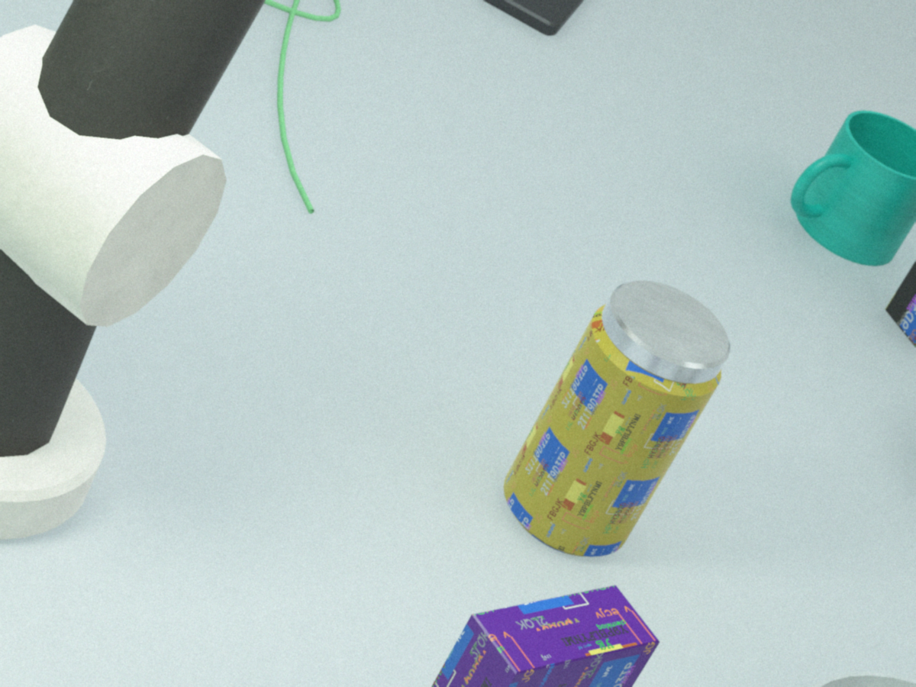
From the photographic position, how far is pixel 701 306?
1.484 m

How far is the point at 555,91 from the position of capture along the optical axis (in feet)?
6.360

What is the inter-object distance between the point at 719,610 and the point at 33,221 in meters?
0.513

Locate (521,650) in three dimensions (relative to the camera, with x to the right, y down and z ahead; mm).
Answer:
(28, 137, 1158)

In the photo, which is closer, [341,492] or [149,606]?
[149,606]

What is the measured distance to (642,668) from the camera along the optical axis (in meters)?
1.211

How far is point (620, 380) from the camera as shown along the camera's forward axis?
144.1 centimetres

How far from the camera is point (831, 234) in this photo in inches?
75.19

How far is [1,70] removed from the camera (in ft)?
4.078

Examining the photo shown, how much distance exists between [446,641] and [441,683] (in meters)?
0.230

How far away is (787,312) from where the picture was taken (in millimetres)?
1825

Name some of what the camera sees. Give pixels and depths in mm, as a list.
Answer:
- mug [861,190]: 1885 mm

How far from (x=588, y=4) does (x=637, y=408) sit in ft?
2.283

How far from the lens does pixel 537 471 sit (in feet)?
4.910

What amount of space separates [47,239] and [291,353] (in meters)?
0.351

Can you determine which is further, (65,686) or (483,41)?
(483,41)

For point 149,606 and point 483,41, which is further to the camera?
point 483,41

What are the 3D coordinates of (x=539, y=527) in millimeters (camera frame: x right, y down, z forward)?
(47, 106, 1504)
